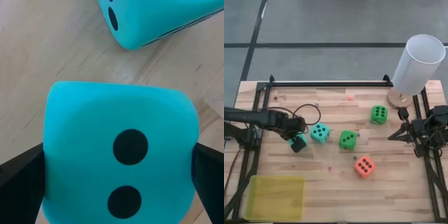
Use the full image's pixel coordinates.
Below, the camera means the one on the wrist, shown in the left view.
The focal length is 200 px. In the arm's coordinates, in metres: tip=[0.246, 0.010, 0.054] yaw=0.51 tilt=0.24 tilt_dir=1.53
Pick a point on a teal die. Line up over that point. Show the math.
Teal die: at (119, 156)
Going straight down, the gripper lands at: (120, 149)
Gap right in the picture ≈ -0.005 m
Gap up in the picture ≈ 0.002 m
Picture right, in the arm's axes = (cos(yaw), sin(yaw)) = (cos(0.51), sin(0.51)) = (0.873, 0.488)
Picture up, in the arm's axes = (-sin(yaw), cos(yaw)) = (-0.488, 0.873)
Move = gap right × picture right + gap up × picture up = -0.005 × (0.873, 0.488) + 0.002 × (-0.488, 0.873) = (-0.005, -0.001) m
New position = tip + move = (0.246, 0.010) + (-0.005, -0.001) = (0.241, 0.009) m
Length of the move = √((-0.005)² + (-0.001)²) = 0.005 m
Already lined up (within 0.02 m)? 0.005 < 0.02, so yes
